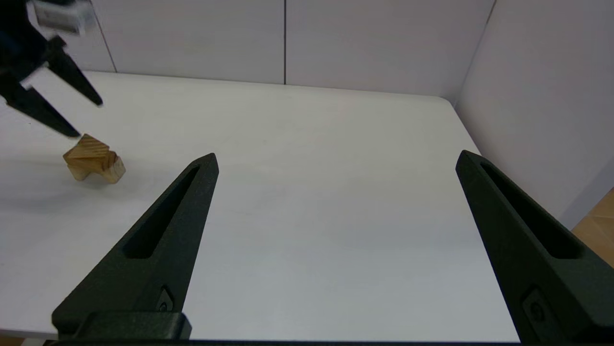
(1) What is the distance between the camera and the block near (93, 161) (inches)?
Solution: 16.3 inches
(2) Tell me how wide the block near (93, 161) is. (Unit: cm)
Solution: 7.2 centimeters
